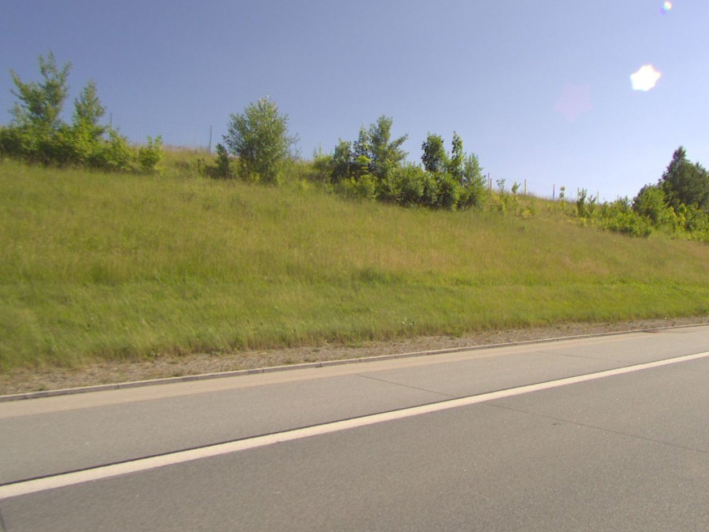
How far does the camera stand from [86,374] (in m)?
8.97

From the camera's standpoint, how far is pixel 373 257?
57.2 ft

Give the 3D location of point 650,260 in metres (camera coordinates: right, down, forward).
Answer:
(16.94, -0.30, 31.08)

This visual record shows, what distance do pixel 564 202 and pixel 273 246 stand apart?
29.5 meters

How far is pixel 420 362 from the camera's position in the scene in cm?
1042

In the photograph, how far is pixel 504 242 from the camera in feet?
81.6

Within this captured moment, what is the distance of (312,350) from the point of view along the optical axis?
11578 millimetres

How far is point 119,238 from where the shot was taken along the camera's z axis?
13.9m

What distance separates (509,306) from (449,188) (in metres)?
11.8

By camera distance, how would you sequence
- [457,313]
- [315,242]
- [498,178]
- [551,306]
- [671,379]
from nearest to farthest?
[671,379] < [457,313] < [315,242] < [551,306] < [498,178]

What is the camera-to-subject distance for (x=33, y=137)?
17.9 metres

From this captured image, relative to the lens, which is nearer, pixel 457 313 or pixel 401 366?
pixel 401 366

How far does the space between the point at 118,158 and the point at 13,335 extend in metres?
11.6

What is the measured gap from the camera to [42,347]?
9398mm

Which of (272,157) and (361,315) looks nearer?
(361,315)

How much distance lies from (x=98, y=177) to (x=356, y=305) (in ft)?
30.9

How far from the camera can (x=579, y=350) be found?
1180 cm

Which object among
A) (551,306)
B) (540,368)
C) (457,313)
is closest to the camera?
(540,368)

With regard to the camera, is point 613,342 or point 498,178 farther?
point 498,178

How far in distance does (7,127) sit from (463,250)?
15.7 meters

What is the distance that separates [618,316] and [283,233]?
1211 centimetres

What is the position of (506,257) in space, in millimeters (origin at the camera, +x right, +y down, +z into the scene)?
(6216, -318, 22529)

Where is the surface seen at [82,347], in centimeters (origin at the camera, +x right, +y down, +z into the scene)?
(-448, 131, 966)
